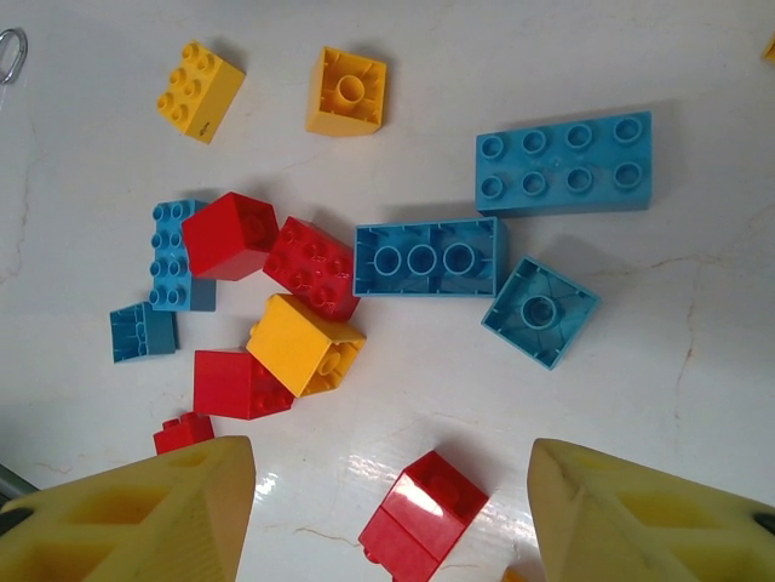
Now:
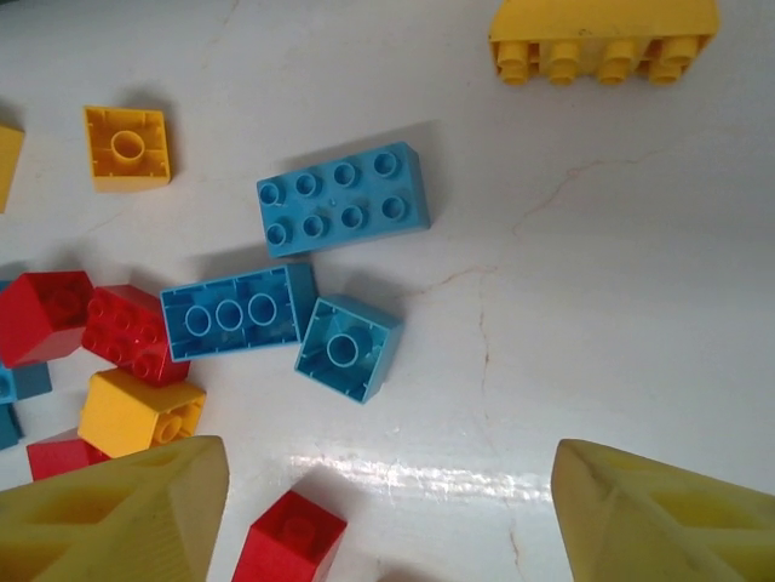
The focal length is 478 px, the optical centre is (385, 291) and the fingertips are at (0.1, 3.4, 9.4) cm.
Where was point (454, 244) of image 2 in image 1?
[673, 229]
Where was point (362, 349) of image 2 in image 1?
[559, 315]
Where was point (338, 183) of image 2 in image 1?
[570, 144]
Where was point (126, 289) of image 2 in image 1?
[312, 225]
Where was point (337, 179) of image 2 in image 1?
[570, 140]
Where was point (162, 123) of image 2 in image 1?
[383, 75]
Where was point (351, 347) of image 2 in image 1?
[549, 310]
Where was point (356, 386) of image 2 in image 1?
[547, 350]
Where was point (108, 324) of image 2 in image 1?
[294, 252]
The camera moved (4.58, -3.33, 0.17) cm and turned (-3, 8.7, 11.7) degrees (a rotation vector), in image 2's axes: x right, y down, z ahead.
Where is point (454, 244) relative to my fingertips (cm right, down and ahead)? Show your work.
Same point in image 1: (673, 229)
Lens distortion: small
With the camera's turn undone = (673, 229) rotated by (3, -8.7, -11.7) degrees = (565, 162)
Parallax in x = 565 - 454 = 111 px
Pixels from centre = 565 - 385 = 180 px
Depth = (focal length × move right - pixels from centre × move ahead) / parallax = (478 × 4.58 - 180 × 0.17) / 111 = (2189.24 - 30.6) / 111 = 2158.64 / 111 = 19.4 cm
Right of the camera = (x - centre x) × depth / focal length = (454 - 385) × 19.4 / 478 = 2.8 cm
Down from the camera = (y - centre y) × depth / focal length = (244 - 291) × 19.4 / 478 = -1.9 cm
Offset = (right, down, depth) - fingertips = (2.8, -1.9, 19.4) - (0.1, 3.4, 9.4) = (2.7, -5.3, 10.0) cm
Between the fingers? no
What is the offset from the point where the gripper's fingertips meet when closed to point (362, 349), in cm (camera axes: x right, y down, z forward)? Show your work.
Same point in image 1: (559, 315)
Lens distortion: small
With the camera's turn undone = (559, 315) rotated by (3, -8.7, -11.7) degrees = (480, 263)
Parallax in x = 480 - 362 = 118 px
Pixels from centre = 480 - 385 = 95 px
Depth = (focal length × move right - pixels from centre × move ahead) / parallax = (478 × 4.58 - 95 × 0.17) / 118 = (2189.24 - 16.15) / 118 = 2173.09 / 118 = 18.4 cm
Right of the camera = (x - centre x) × depth / focal length = (362 - 385) × 18.4 / 478 = -0.9 cm
Down from the camera = (y - centre y) × depth / focal length = (349 - 291) × 18.4 / 478 = 2.2 cm
Offset = (right, down, depth) - fingertips = (-0.9, 2.2, 18.4) - (0.1, 3.4, 9.4) = (-1.0, -1.2, 9.0) cm
Between the fingers? no
